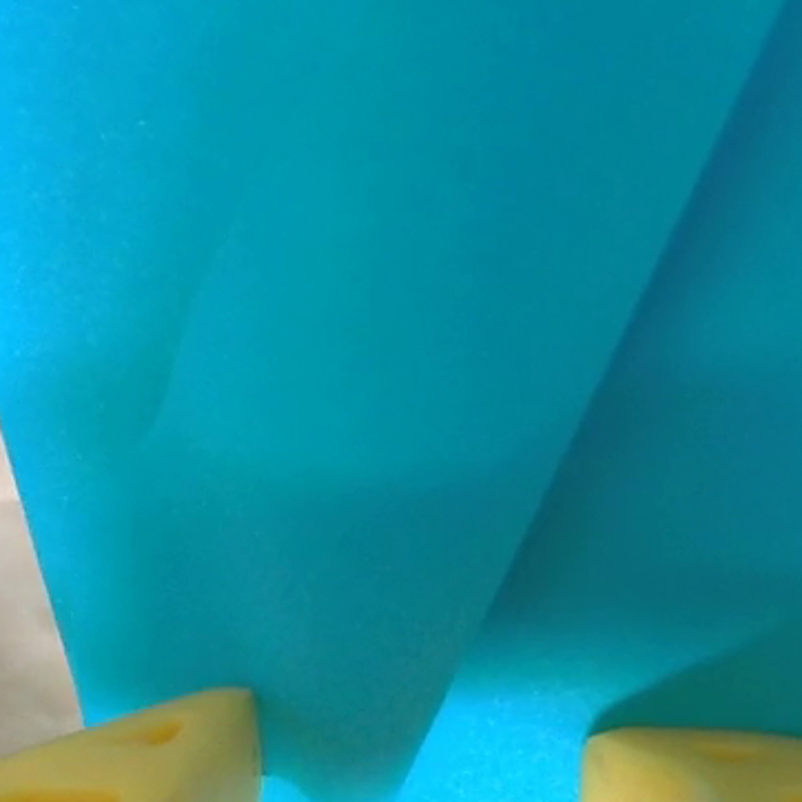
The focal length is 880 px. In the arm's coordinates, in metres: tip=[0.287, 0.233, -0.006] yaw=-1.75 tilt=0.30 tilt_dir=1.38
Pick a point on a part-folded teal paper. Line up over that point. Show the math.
Part-folded teal paper: at (557, 300)
Going straight down, the gripper lands at: (451, 728)
Gap right in the image ≈ 0.009 m
Gap up in the image ≈ 0.051 m
Image right, in the arm's axes = (cos(yaw), sin(yaw)) = (cos(-1.75), sin(-1.75)) = (-0.178, -0.984)
Image up, in the arm's axes = (-sin(yaw), cos(yaw)) = (0.984, -0.178)
Move = gap right * image right + gap up * image up = 0.009 * (-0.178, -0.984) + 0.051 * (0.984, -0.178) = (0.049, -0.018) m
Goal = tip + move = (0.287, 0.233) + (0.049, -0.018) = (0.336, 0.215) m
Length of the move = sqrt(0.049^2 + (-0.018)^2) = 0.052 m
Lined up before moving (within 0.02 m)? 0.052 >= 0.02, so no
